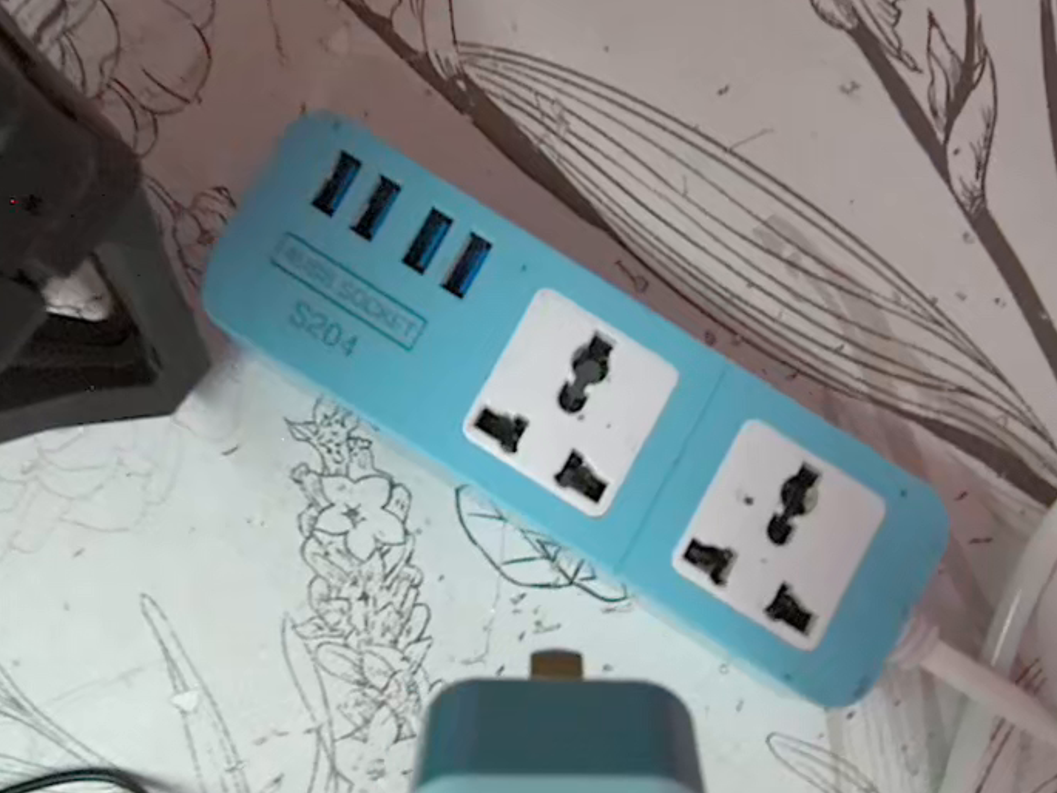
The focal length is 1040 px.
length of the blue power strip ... 15.6 centimetres.
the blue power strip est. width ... 4.8 centimetres.
